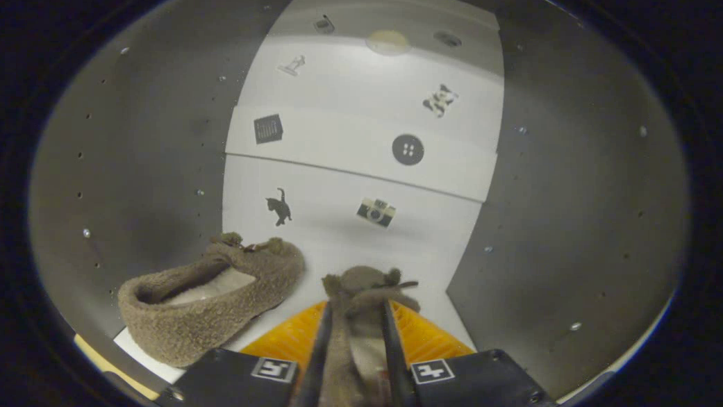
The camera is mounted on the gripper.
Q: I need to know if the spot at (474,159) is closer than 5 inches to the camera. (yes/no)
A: no
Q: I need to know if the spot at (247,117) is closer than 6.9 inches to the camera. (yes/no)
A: no
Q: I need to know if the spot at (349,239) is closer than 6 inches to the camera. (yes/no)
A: no
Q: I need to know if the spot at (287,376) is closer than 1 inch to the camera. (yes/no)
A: no
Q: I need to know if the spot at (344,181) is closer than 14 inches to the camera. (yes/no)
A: yes
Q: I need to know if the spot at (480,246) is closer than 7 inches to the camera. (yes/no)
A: no
